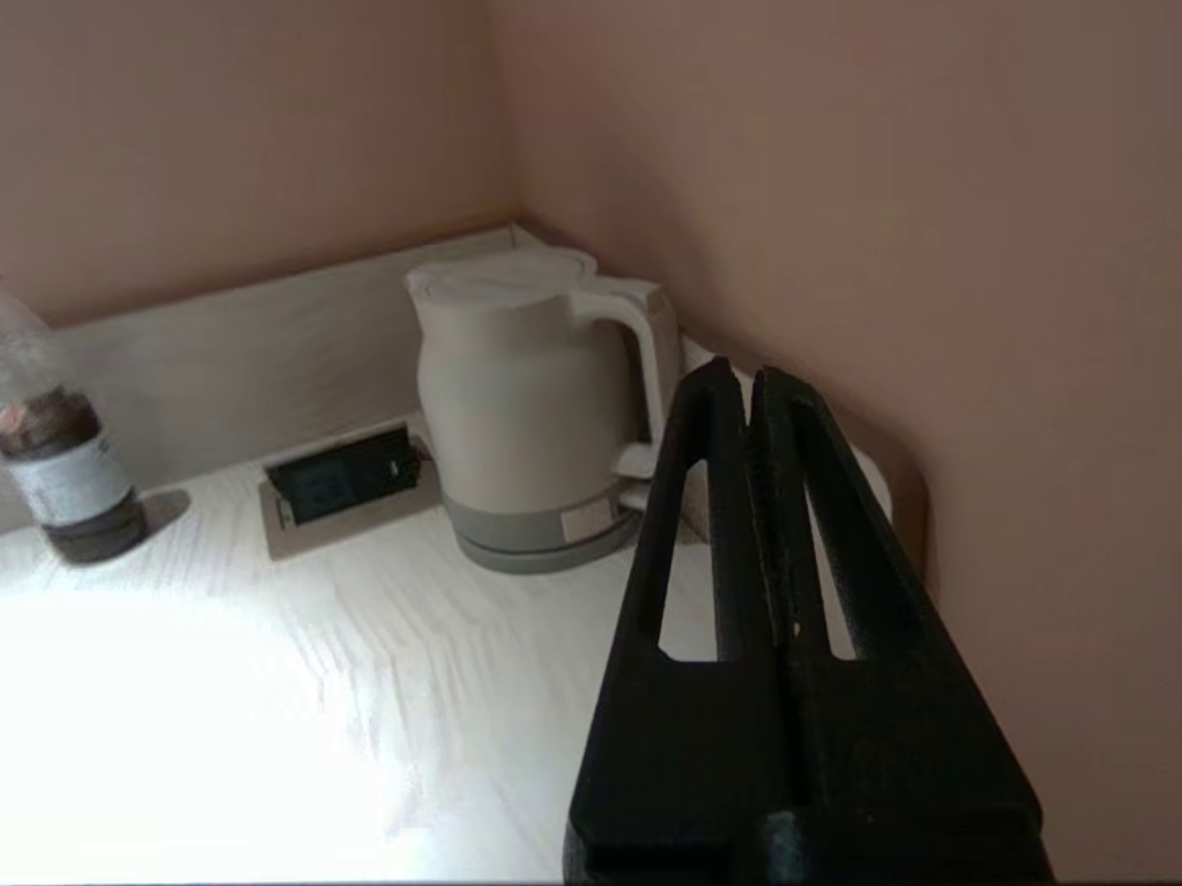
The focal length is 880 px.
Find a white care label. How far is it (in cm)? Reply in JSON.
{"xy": [70, 486], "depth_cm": 61.9}
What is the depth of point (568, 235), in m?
0.709
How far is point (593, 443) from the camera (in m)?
0.559
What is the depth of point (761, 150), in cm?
42.7
